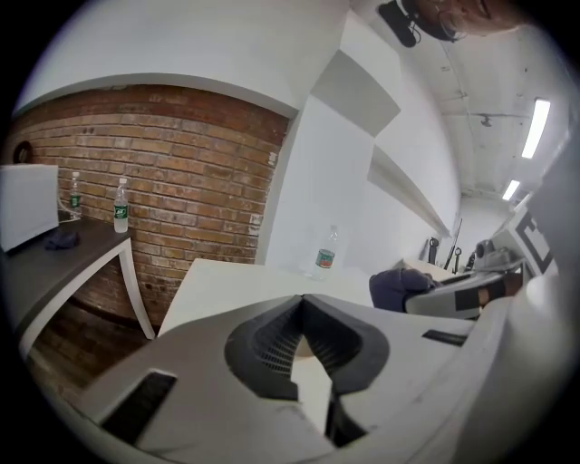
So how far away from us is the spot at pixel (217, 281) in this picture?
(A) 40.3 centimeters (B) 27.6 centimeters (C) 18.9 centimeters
B

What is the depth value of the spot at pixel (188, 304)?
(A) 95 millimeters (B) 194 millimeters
B

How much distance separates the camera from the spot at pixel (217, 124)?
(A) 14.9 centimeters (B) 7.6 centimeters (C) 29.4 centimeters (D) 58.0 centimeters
C

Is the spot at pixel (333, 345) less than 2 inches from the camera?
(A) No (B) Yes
A

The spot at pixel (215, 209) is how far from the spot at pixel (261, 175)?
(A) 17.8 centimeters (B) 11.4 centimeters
A

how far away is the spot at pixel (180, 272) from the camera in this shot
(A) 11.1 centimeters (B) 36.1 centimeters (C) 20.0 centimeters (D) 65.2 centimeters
B

